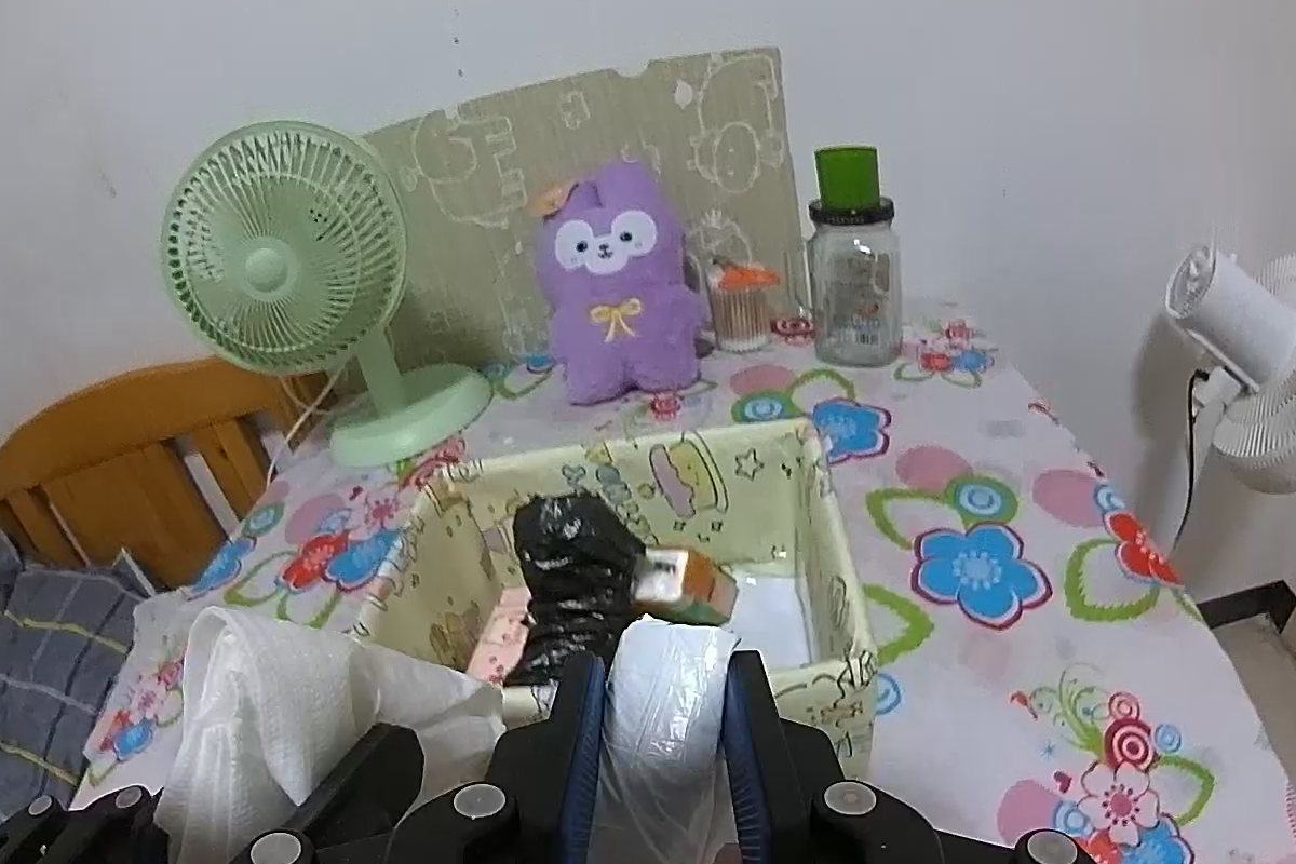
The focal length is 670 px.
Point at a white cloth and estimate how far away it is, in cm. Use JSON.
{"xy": [278, 699], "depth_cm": 9.9}
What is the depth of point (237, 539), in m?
0.512
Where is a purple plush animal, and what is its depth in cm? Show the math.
Location: (625, 319)
Edges: (546, 293), (683, 268)
Size in pixels = √((683 − 546)² + (293 − 268)²) = 139 px
Actual size ≈ 12.3 cm
Distance from the camera = focal length × actual size ÷ size in pixels = 670 × 12.3 ÷ 139 = 59.3 cm
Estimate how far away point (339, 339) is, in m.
0.479
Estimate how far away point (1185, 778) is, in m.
0.208
